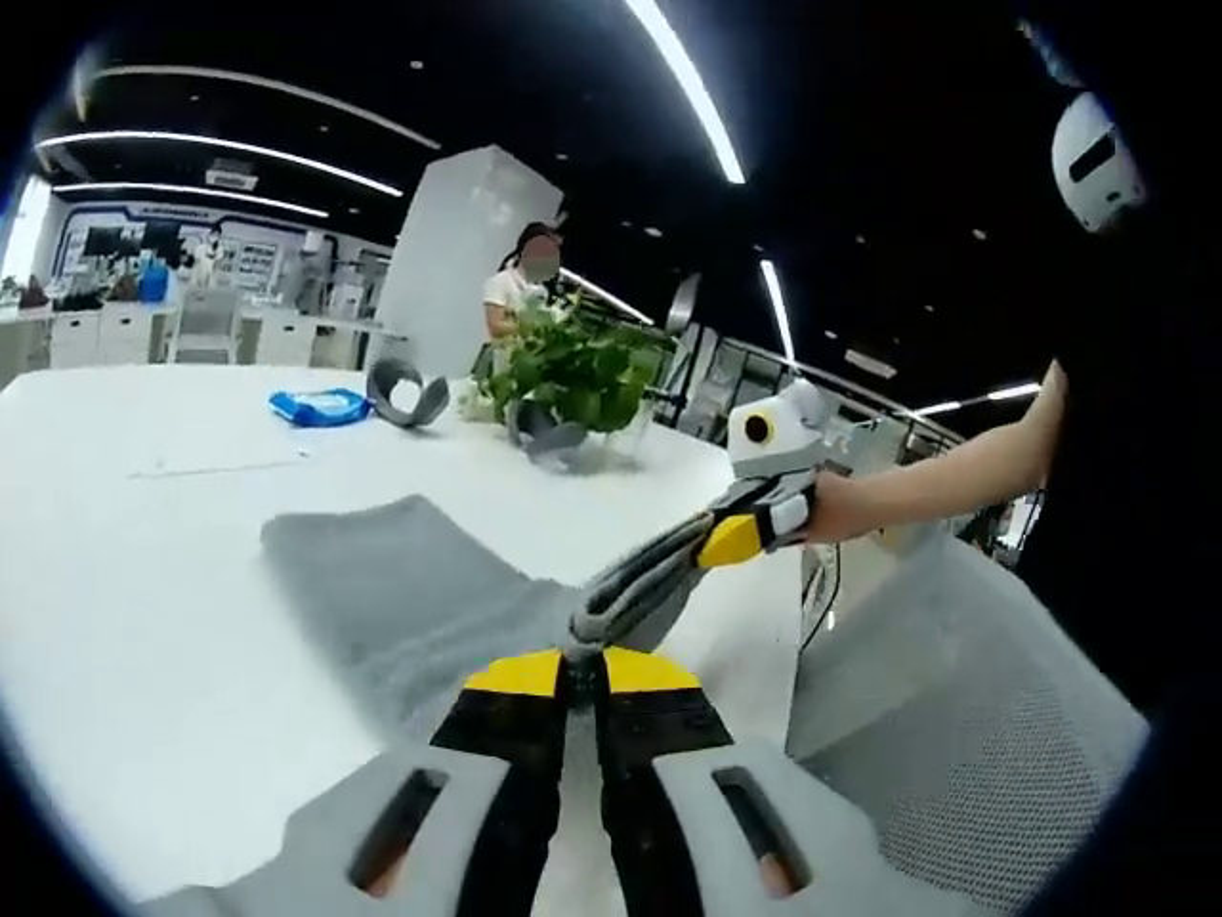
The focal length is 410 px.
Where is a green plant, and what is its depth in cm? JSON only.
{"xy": [575, 363], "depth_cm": 76.5}
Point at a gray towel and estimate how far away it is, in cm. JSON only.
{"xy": [409, 606], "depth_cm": 26.3}
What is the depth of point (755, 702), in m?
0.270
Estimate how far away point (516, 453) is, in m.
0.735
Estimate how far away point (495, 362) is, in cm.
82.6
